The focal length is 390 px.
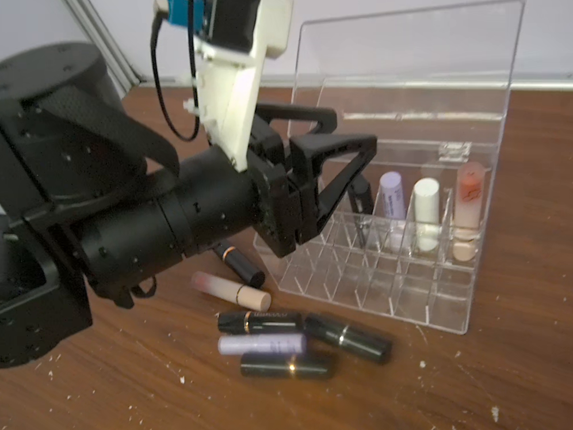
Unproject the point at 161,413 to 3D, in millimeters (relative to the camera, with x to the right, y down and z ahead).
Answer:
(-116, 173, 341)

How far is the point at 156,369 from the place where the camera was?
37.3 cm

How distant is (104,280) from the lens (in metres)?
0.217

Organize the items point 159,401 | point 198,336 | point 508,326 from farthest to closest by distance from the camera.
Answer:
point 198,336 → point 159,401 → point 508,326

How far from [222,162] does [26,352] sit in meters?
0.149

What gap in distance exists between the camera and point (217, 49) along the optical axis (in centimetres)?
21.4

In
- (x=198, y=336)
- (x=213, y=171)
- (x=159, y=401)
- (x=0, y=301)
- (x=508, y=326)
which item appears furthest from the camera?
(x=198, y=336)

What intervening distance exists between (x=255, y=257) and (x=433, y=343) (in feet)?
0.670

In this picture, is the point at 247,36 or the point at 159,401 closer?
the point at 247,36

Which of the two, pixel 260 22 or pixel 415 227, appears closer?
pixel 260 22

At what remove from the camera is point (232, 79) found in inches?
8.92

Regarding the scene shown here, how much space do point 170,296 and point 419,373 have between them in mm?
272

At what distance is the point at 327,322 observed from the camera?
331 millimetres

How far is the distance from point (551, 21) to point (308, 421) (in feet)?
1.456

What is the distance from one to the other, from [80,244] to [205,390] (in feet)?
0.636

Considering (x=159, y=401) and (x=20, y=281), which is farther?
(x=159, y=401)

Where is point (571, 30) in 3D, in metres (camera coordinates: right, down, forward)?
(0.292, -0.173, 0.426)

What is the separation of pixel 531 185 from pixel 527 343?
0.527 feet

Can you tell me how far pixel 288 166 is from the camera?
0.842ft

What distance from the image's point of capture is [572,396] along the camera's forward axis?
259 millimetres

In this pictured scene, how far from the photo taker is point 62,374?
403mm

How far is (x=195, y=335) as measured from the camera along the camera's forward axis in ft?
1.268

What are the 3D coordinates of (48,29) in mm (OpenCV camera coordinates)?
(-398, -284, 686)
